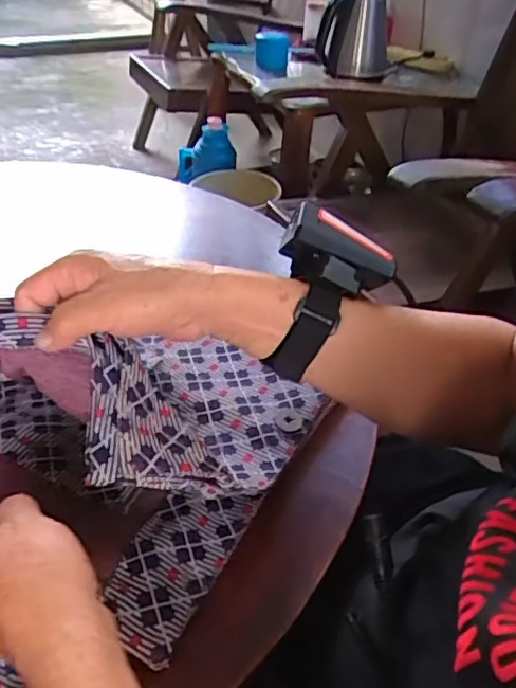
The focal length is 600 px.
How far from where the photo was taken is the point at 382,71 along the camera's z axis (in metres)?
1.356

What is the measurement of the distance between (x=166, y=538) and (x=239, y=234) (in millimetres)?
469

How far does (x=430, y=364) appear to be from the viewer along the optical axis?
36.8 centimetres

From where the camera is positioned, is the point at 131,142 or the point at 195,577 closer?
the point at 195,577

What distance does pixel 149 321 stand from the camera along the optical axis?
349mm

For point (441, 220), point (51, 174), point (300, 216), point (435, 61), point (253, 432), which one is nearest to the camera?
point (300, 216)

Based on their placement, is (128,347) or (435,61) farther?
(435,61)

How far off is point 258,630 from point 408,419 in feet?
0.507

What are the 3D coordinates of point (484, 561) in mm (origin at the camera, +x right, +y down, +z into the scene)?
(95, 91, 247)

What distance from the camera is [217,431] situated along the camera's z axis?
42.9 centimetres

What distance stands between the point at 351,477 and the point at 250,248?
1.330 ft

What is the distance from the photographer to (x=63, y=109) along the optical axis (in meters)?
2.271

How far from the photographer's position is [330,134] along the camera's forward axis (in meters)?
1.672

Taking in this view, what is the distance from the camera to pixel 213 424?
433 mm

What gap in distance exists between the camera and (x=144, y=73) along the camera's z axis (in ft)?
6.252

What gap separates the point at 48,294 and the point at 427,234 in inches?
36.88

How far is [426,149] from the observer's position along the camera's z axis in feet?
5.047

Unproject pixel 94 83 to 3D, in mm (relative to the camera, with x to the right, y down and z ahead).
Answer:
(-651, -1036, 2459)

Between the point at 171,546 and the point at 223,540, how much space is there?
0.033 metres

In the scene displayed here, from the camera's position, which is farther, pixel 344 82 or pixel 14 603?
pixel 344 82

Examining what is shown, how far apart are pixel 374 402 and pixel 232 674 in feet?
0.578

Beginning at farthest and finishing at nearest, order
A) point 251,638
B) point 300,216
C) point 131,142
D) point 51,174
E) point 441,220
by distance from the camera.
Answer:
point 131,142 > point 441,220 > point 51,174 > point 300,216 > point 251,638

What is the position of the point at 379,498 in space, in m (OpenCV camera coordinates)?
(0.098, 0.125, 0.483)
